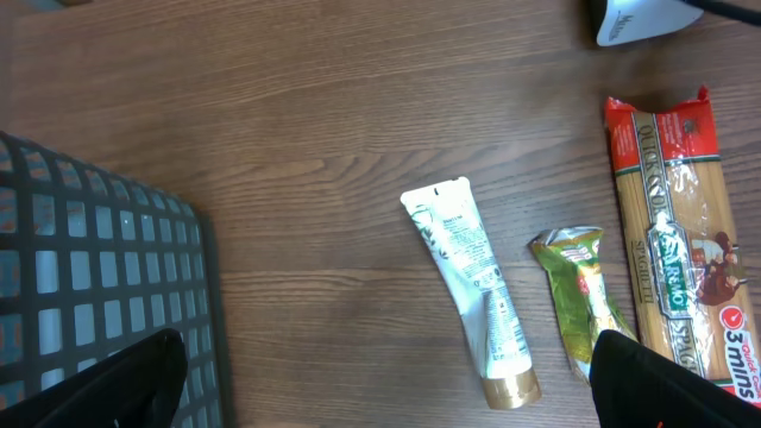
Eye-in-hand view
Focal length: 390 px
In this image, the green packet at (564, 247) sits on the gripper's right.
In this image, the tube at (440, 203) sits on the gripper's right.
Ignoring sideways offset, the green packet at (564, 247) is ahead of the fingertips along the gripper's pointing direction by twenty-one centimetres.
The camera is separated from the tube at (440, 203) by thirty-seven centimetres.
